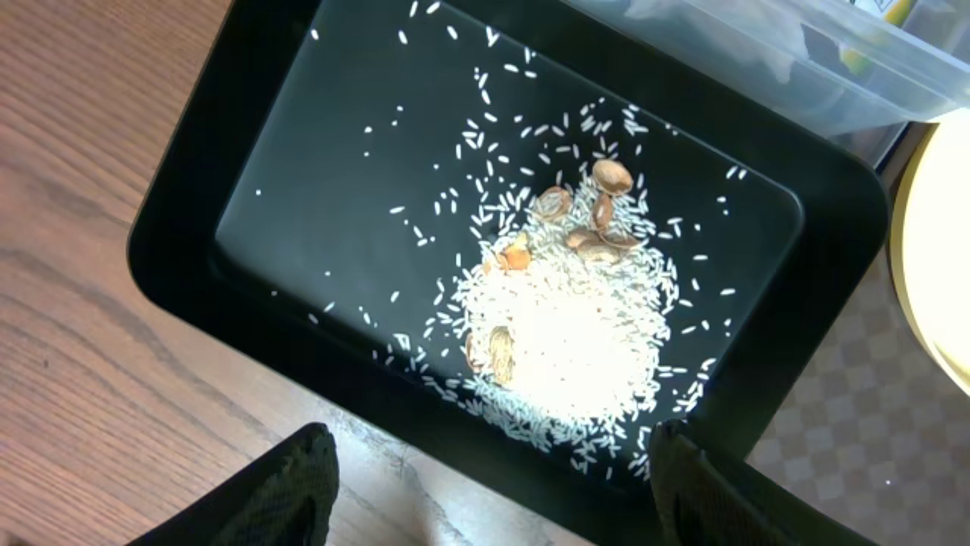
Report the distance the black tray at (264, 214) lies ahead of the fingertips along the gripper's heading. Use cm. 16.0
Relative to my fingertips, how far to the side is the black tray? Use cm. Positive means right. -11.1
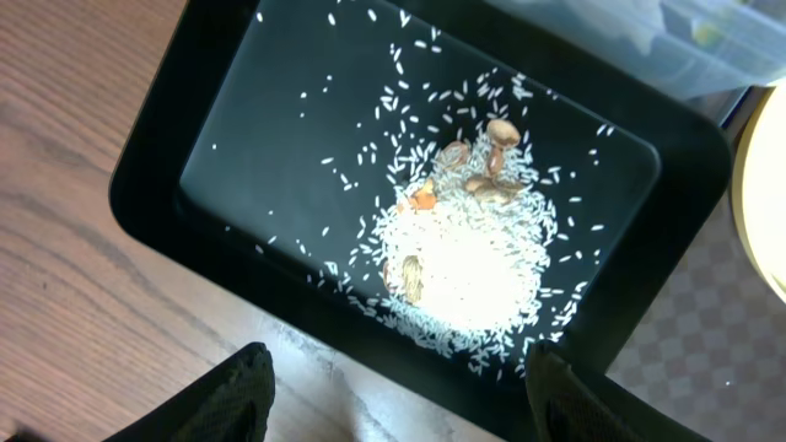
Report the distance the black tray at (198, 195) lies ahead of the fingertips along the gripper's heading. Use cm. 15.7
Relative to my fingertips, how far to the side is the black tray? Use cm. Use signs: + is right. -12.2
